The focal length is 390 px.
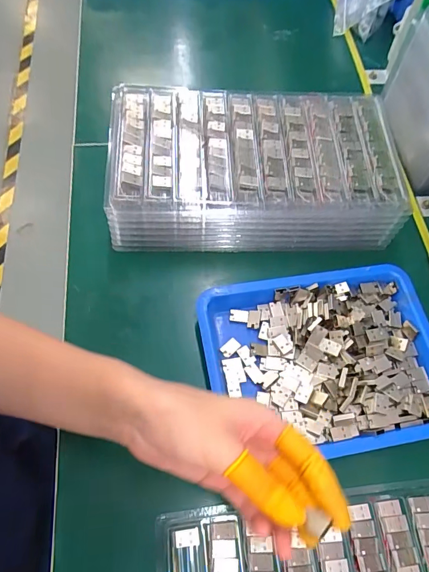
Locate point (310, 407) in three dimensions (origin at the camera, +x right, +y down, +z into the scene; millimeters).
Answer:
(85, 109, 333)

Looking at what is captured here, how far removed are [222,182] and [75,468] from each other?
0.963 feet

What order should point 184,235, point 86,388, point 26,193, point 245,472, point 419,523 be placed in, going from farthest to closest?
1. point 26,193
2. point 184,235
3. point 419,523
4. point 86,388
5. point 245,472

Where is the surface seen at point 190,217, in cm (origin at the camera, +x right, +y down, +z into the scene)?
(-2.1, -6.1, 39.2)

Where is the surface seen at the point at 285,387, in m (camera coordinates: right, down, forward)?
(0.064, 0.092, 0.339)

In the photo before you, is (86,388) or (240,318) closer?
(86,388)

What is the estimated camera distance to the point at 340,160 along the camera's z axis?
0.422 m

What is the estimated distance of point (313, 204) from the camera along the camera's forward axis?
0.399 m

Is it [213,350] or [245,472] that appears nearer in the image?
[245,472]

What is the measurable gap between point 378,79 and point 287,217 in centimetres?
34.0

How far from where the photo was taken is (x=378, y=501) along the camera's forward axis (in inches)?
11.78

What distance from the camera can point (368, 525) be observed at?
28.9 cm

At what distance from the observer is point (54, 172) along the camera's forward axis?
5.692ft

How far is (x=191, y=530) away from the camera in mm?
284

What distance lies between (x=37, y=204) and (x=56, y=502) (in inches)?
63.43

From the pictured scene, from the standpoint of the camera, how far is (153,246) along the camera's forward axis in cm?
42.6

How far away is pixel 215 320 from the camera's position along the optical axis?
0.383 meters

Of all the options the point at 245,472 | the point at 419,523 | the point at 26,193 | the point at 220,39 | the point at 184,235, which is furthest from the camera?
the point at 26,193

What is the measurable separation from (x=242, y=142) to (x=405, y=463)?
350 mm

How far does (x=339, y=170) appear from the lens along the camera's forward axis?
1.360 feet

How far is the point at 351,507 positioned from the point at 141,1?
0.787 m

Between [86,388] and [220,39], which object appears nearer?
[86,388]

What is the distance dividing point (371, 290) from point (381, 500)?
199 mm
